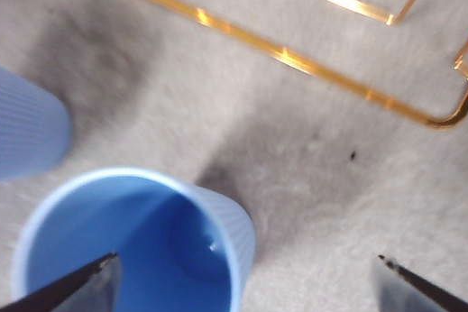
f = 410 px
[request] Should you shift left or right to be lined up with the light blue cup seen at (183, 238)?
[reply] Left
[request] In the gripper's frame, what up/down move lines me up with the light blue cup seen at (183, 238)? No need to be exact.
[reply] 2 inches down
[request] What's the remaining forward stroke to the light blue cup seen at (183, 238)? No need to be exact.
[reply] 5 inches
